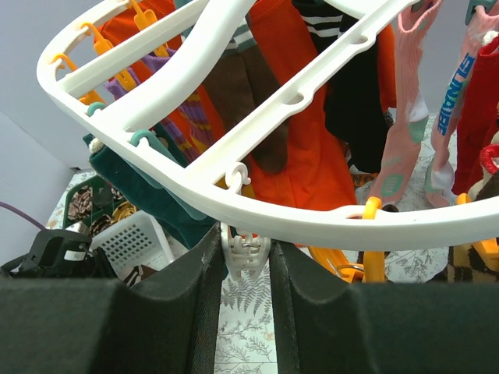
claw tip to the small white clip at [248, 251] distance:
2.4 centimeters
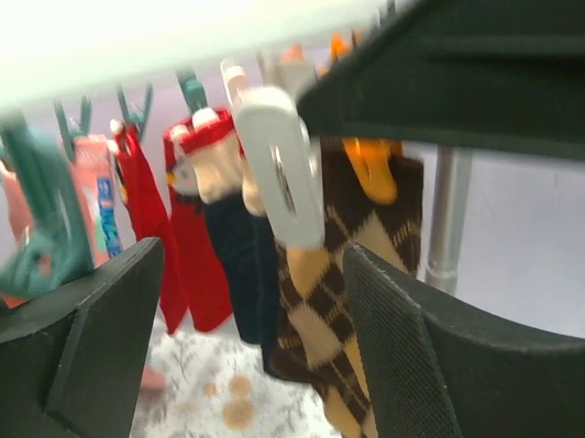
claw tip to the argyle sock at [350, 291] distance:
3.6 centimeters
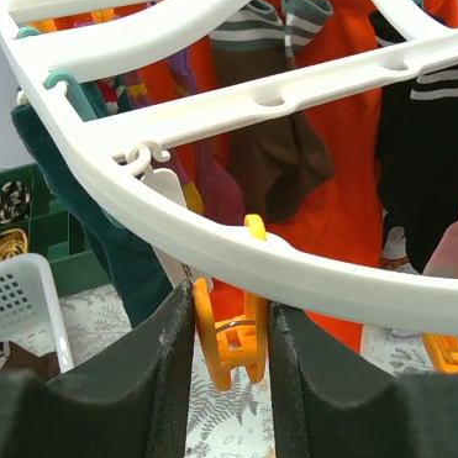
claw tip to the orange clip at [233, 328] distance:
1.5 centimeters
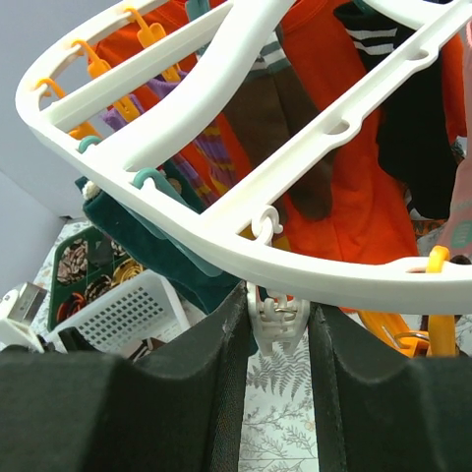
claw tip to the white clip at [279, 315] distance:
2.4 centimeters
